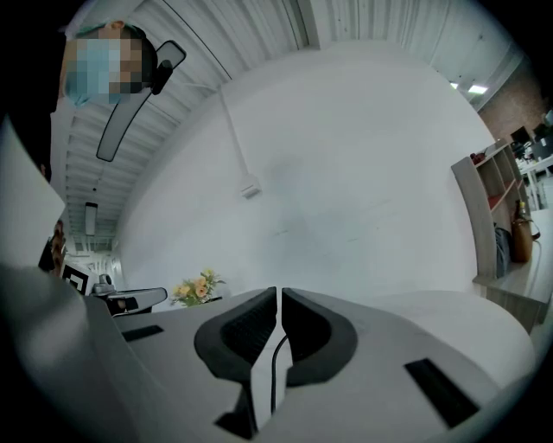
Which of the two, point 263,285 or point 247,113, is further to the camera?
point 247,113

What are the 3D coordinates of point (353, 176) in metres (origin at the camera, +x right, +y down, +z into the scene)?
(0.326, -0.192, 0.486)

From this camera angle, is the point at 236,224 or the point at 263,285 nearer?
the point at 263,285

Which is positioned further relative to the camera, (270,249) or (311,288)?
(270,249)

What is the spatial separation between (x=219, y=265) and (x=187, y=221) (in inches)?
15.65

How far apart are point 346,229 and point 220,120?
1113mm

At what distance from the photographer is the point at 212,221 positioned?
709mm

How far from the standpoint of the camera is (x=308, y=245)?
52.6 cm

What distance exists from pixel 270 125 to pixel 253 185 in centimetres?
39.0

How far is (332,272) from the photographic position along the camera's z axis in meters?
0.482

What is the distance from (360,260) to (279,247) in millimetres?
342

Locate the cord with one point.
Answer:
[273, 380]

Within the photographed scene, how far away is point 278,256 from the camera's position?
0.564m

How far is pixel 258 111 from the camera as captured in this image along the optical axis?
688 mm

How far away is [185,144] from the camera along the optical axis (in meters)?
0.929

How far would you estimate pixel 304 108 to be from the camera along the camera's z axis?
23.09 inches

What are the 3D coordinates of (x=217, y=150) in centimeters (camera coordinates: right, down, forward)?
(-39.5, -47.1, 76.2)

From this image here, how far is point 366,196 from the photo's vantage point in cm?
46.3
